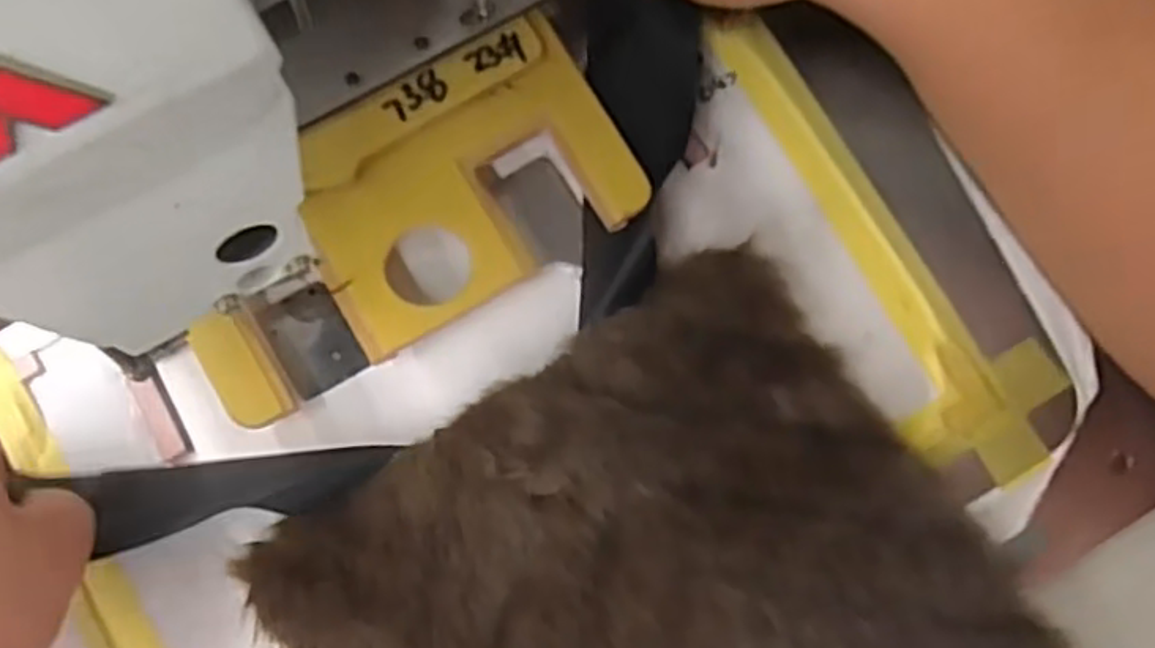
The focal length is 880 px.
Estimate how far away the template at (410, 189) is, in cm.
33.5
